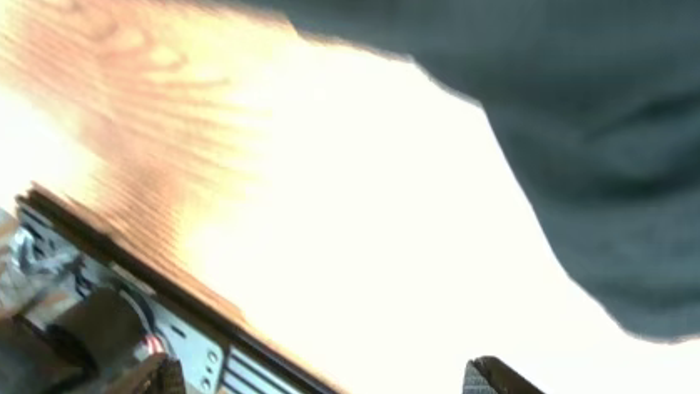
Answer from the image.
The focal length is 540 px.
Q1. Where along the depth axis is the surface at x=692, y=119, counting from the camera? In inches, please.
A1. It's about 9.0 inches away.

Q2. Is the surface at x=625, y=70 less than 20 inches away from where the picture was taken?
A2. yes

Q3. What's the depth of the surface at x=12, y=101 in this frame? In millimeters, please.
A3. The depth is 450 millimeters.

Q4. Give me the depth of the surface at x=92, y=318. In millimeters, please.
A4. It's roughly 411 millimeters from the lens.

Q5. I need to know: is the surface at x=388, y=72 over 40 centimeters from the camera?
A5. no

